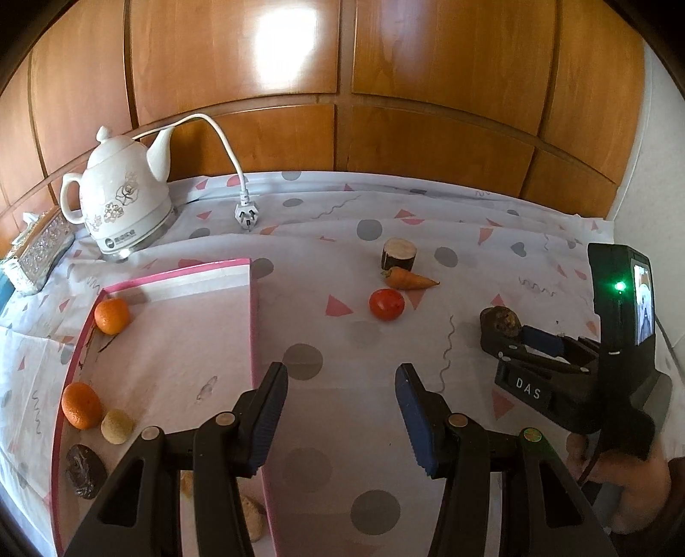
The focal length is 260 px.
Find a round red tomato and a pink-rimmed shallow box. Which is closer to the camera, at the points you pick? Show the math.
Round red tomato: at (386, 302), depth ≈ 21.9 cm
Pink-rimmed shallow box: at (182, 364), depth ≈ 18.3 cm
Depths: 18.3 < 21.9
Closer to the camera: pink-rimmed shallow box
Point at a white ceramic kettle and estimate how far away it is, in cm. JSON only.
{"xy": [124, 198], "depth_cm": 24.3}
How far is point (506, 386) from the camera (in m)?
0.138
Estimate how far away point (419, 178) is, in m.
0.423
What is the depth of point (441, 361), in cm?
20.3
